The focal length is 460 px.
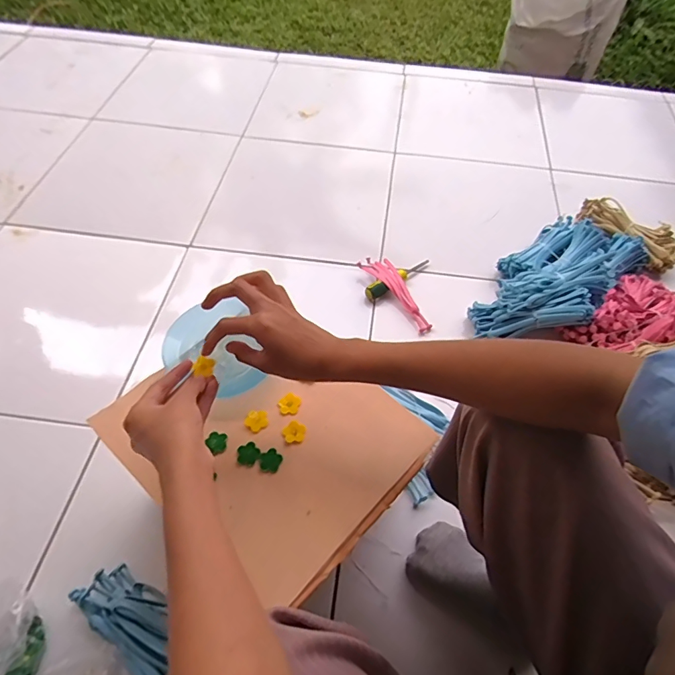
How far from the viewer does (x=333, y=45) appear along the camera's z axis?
6.005ft

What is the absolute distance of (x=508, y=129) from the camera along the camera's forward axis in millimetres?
1118

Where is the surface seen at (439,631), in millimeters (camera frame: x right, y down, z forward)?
(133, 377, 602)

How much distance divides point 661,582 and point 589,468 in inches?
3.85

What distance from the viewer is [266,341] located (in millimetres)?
409

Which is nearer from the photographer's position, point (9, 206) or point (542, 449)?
point (542, 449)

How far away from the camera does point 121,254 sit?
0.919 meters

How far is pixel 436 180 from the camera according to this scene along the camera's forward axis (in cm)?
106.2

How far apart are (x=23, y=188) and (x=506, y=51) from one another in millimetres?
1478

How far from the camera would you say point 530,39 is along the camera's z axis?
138.8 centimetres

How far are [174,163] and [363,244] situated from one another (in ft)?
2.704

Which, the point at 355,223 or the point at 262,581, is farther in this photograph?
the point at 355,223

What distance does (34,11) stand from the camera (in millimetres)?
1823

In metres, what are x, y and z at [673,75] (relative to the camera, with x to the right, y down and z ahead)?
(1.264, -0.983, 1.613)

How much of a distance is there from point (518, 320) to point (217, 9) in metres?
1.947

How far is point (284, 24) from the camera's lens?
1887 millimetres

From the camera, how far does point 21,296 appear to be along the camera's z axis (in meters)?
0.878

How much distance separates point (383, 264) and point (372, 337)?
154mm

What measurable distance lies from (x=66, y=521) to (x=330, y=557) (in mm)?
448

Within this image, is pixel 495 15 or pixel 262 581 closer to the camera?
pixel 262 581

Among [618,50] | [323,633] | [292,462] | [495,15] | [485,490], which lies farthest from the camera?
[495,15]

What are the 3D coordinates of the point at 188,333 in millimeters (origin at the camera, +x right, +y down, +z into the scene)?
(-163, -6, 523)

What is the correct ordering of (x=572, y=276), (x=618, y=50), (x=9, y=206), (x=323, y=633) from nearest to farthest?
(x=323, y=633) < (x=572, y=276) < (x=9, y=206) < (x=618, y=50)
